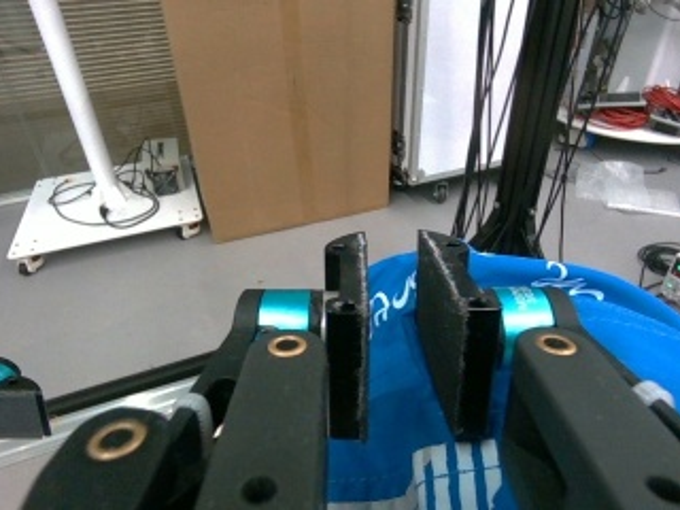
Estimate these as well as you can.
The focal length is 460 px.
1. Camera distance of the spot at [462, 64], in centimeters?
165 cm from the camera.
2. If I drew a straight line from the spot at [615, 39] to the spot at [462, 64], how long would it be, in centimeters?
Roughly 123 cm in a straight line.
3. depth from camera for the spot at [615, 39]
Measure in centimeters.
231 cm, roughly.
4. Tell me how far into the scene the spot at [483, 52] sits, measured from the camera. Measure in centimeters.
Estimated at 92 cm.
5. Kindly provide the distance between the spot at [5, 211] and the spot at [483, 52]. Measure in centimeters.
They're about 206 cm apart.
